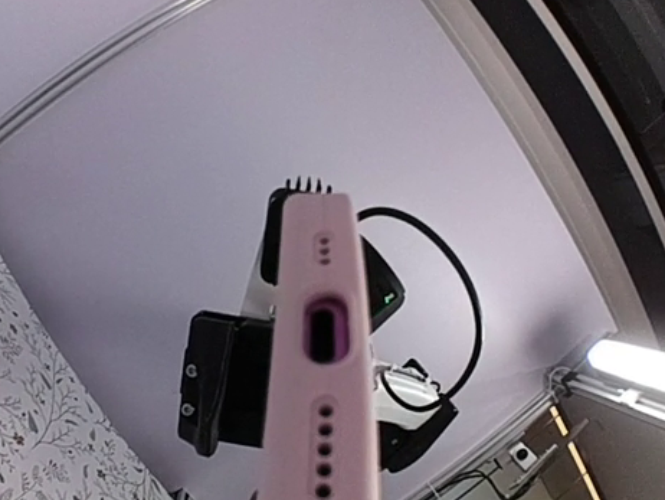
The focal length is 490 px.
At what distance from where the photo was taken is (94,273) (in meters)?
0.780

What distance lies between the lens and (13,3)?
508 mm

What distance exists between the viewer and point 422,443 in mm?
582

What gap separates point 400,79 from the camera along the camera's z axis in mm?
886

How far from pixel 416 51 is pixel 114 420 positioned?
0.887m

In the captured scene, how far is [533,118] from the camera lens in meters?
2.521

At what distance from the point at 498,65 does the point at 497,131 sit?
1.853 metres

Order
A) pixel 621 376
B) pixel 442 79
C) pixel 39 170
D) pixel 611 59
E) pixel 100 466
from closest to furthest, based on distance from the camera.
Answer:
pixel 100 466 → pixel 621 376 → pixel 39 170 → pixel 442 79 → pixel 611 59

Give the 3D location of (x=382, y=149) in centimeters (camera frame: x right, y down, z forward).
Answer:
(9.1, -18.3, 88.0)

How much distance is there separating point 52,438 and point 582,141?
272.5 centimetres

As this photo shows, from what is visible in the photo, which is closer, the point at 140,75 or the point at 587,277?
the point at 140,75

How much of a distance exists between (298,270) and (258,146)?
2.627ft

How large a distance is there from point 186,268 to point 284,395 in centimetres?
79.1

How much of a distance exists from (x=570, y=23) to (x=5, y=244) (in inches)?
86.66

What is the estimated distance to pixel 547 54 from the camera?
7.577 ft

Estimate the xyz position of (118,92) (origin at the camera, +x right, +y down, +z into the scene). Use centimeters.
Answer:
(-38.2, -28.4, 79.5)

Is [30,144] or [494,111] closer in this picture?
[30,144]

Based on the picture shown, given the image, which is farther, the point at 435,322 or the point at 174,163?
the point at 435,322

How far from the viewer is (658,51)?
6.114 ft

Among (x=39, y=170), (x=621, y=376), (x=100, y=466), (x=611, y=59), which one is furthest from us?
(x=611, y=59)

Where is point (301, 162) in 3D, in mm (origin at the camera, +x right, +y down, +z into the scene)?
(-54, -154, 852)

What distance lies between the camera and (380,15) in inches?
34.61

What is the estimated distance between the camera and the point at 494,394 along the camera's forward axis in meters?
0.917
